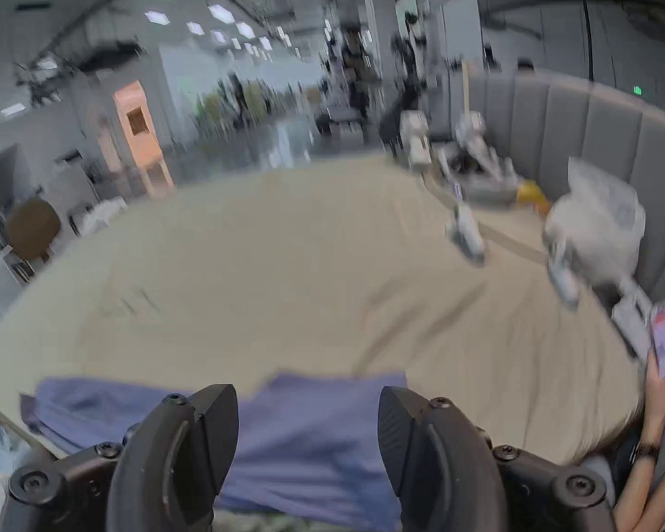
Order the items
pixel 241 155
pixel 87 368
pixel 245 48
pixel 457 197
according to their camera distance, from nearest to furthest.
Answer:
pixel 87 368 < pixel 457 197 < pixel 241 155 < pixel 245 48

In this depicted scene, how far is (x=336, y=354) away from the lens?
33.6 cm

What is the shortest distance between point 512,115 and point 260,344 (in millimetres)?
978

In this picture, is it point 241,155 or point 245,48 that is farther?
point 245,48

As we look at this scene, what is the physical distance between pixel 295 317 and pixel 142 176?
6067 millimetres

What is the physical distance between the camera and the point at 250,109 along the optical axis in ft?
20.16

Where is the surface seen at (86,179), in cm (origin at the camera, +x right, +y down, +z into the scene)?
(-253.8, -93.7, 185.6)

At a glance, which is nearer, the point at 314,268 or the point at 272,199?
the point at 314,268

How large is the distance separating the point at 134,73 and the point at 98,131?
186.1cm

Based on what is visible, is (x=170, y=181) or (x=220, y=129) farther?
(x=220, y=129)

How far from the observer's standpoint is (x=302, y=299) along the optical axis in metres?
0.42

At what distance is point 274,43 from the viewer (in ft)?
16.96

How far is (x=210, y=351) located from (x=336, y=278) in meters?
0.24

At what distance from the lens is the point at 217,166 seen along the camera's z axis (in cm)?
353.8

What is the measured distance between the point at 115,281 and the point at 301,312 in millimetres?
517

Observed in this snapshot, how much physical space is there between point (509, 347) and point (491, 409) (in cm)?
9.9

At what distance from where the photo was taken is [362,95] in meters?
3.51

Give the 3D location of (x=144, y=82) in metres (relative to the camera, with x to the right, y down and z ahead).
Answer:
(-4.823, -4.944, 4.663)

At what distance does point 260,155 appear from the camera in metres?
3.56

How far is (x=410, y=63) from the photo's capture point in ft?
6.61

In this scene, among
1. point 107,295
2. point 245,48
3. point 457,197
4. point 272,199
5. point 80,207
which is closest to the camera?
point 107,295

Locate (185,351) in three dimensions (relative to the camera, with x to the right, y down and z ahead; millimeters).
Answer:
(-225, 133, 352)

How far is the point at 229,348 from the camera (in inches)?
13.95
